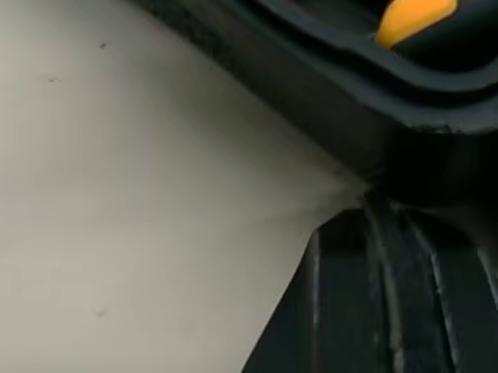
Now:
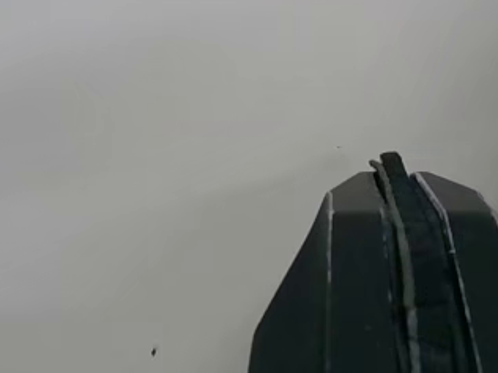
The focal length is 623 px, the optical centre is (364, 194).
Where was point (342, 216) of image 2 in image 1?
on the gripper
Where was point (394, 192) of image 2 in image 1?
on the gripper
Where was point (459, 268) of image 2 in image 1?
on the gripper
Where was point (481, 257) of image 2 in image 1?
on the gripper
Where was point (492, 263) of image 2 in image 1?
on the gripper
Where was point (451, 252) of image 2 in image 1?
on the gripper
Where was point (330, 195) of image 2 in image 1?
on the gripper
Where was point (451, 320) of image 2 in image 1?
on the gripper
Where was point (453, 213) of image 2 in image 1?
on the gripper
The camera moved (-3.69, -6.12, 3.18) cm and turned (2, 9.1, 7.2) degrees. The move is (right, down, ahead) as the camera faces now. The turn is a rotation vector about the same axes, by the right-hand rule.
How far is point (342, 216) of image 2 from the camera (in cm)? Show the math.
Same point in image 1: it moves with the camera, so can't triangulate
Depth by eye: about 6.7 cm
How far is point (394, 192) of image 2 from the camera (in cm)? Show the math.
Same point in image 1: it moves with the camera, so can't triangulate
Depth by eye: about 7.3 cm
